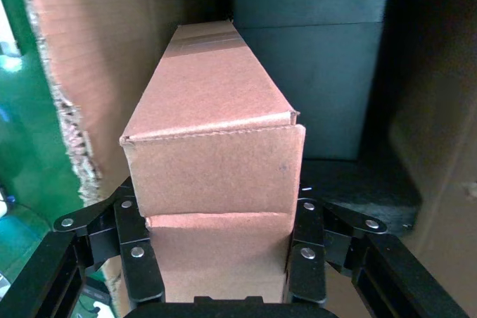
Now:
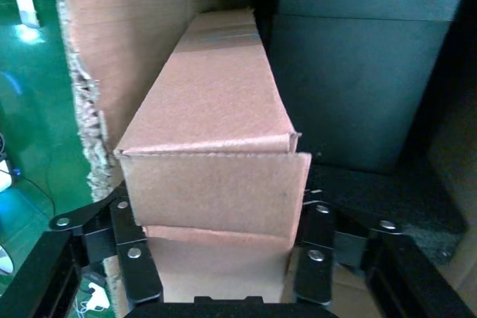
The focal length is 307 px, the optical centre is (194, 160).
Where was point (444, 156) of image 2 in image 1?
[399, 139]
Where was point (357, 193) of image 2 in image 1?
[325, 181]
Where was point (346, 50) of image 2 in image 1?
[299, 53]
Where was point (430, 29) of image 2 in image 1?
[368, 30]
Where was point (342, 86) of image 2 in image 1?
[300, 85]
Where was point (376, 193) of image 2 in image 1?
[342, 178]
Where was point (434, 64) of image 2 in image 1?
[375, 59]
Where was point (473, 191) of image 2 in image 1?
[422, 167]
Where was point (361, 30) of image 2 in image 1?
[308, 35]
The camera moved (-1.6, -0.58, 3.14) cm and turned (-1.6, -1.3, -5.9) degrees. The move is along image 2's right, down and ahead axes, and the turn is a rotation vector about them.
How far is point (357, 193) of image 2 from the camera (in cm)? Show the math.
Match in image 1: (325, 181)
Lens distortion: small
With the camera's turn undone = (325, 181) rotated by (1.6, 1.3, 5.9) degrees = (331, 186)
Parallax in x = 331 - 357 = -26 px
Pixels from centre = 331 - 194 = 137 px
Depth = (focal length · move right - pixels from centre · move ahead) / parallax = (307 · (-1.6) - 137 · 3.14) / (-26) = (-491.2 - 430.18) / (-26) = -921.38 / (-26) = 35.4 cm
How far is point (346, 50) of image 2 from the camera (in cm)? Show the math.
Match in image 1: (299, 53)
Lens distortion: small
With the camera's turn undone = (299, 53) rotated by (1.6, 1.3, 5.9) degrees = (319, 54)
Parallax in x = 319 - 346 = -27 px
Pixels from centre = 319 - 194 = 125 px
Depth = (focal length · move right - pixels from centre · move ahead) / parallax = (307 · (-1.6) - 125 · 3.14) / (-27) = (-491.2 - 392.5) / (-27) = -883.7 / (-27) = 32.7 cm
